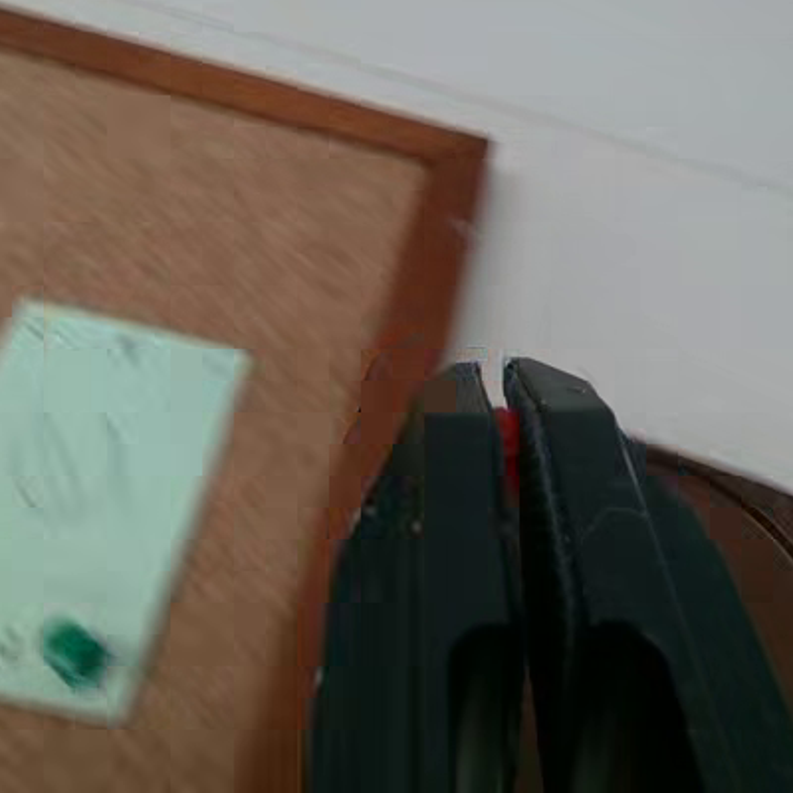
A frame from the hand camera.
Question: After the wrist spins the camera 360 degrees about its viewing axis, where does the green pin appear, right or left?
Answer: Left.

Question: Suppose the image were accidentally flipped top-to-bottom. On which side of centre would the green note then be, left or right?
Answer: Left.

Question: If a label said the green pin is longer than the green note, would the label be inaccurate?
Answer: Yes.

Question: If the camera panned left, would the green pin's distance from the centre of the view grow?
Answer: No.

